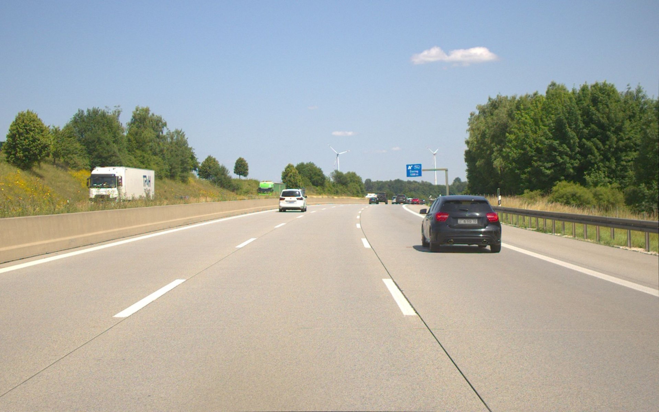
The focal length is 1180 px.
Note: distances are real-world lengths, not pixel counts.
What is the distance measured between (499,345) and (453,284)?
746cm

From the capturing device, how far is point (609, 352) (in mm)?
11288

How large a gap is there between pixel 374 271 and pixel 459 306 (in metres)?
6.78

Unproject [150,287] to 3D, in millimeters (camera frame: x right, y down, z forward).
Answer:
(-2718, 1308, 18119)

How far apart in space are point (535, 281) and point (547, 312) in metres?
5.10

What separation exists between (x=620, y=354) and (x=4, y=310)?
764 centimetres

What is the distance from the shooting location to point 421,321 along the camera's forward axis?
45.2 feet

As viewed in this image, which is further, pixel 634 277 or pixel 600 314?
pixel 634 277

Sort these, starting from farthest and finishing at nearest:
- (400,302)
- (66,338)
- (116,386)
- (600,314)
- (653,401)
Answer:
(400,302) > (600,314) > (66,338) > (116,386) > (653,401)

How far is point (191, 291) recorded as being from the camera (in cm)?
1742

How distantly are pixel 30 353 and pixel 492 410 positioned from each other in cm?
469

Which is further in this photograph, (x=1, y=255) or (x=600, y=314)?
(x=1, y=255)

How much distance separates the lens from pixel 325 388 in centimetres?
906

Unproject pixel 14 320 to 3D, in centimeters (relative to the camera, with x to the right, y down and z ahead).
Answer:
(-363, 136, 1367)

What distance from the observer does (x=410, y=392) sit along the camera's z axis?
8.88 metres

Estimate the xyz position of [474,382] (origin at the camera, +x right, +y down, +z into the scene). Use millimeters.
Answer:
(1181, 1439, 9436)

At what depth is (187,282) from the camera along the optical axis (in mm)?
19187

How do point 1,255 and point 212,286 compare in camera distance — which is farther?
point 1,255

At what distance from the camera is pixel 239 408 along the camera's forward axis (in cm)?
819

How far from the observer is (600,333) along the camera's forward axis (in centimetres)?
1267

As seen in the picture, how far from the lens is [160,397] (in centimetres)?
871

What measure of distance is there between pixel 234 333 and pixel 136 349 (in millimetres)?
1616

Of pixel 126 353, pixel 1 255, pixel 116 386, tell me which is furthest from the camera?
pixel 1 255
